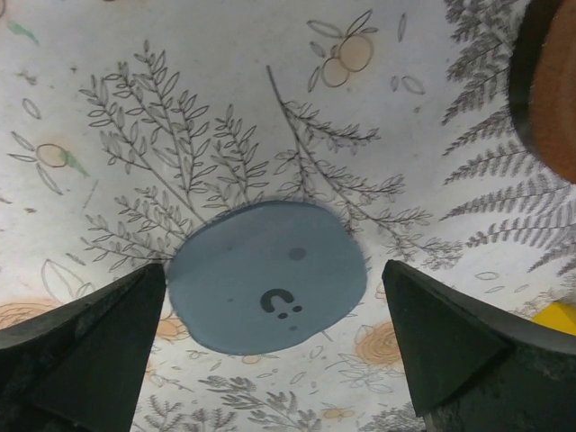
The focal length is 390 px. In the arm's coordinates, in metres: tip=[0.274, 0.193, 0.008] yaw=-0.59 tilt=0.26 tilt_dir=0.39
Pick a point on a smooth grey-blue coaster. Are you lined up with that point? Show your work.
Smooth grey-blue coaster: at (267, 274)
Where the gripper would land: (272, 262)
Offset right in the image ≈ -0.002 m
Offset up in the image ≈ -0.007 m
Image right, in the arm's axes = (cos(yaw), sin(yaw)) = (cos(-0.59), sin(-0.59)) = (0.831, -0.556)
Image up, in the arm's axes = (-sin(yaw), cos(yaw)) = (0.556, 0.831)
Move = offset right × image right + offset up × image up = -0.002 × (0.831, -0.556) + (-0.007) × (0.556, 0.831) = (-0.006, -0.005) m
New position = tip + move = (0.274, 0.193) + (-0.006, -0.005) = (0.268, 0.188) m
Distance to move = √((-0.006)² + (-0.005)²) = 0.008 m
Lined up (within 0.02 m)? 0.008 < 0.02, so yes
